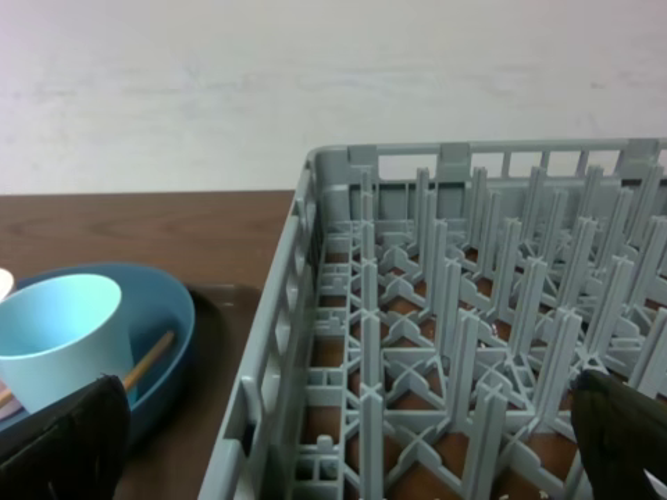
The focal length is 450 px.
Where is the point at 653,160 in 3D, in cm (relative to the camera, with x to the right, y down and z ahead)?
(31.8, -8.9, 43.8)

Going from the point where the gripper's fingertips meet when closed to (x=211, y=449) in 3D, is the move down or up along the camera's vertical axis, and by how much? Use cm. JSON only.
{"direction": "down", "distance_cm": 9.0}

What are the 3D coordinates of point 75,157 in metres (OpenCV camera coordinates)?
(-0.360, -0.129, 0.631)

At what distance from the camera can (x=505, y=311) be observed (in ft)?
1.18

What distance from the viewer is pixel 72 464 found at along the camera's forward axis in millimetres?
77

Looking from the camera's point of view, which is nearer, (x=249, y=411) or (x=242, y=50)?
(x=249, y=411)

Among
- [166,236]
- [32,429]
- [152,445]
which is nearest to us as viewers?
[32,429]

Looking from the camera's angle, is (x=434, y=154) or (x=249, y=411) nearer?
(x=249, y=411)

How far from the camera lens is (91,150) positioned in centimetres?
62.4

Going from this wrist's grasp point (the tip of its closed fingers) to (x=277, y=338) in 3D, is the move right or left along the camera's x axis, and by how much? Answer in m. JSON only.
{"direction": "left", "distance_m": 0.031}

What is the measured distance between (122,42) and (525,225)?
513 mm

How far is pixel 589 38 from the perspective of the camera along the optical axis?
502 millimetres

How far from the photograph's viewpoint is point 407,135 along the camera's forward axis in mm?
577

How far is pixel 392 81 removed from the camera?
54.5 cm

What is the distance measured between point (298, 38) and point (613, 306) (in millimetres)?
436

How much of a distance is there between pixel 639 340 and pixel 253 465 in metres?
0.28

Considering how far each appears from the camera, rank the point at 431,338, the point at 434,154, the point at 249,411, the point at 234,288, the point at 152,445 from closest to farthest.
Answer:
1. the point at 249,411
2. the point at 152,445
3. the point at 431,338
4. the point at 234,288
5. the point at 434,154

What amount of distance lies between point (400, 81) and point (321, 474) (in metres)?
0.45

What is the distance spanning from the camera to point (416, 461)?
0.836 ft

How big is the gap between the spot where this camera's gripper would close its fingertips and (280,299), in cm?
15.9

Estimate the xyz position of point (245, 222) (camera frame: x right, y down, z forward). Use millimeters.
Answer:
(-107, -33, 551)

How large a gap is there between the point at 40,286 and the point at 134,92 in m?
0.38

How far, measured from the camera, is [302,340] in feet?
0.99

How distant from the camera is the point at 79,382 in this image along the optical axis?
0.25 metres

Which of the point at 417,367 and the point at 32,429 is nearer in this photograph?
the point at 32,429

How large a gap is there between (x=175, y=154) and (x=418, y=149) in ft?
1.12

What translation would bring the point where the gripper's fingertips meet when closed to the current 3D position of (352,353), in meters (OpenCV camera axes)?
(0.012, 0.041, 0.233)
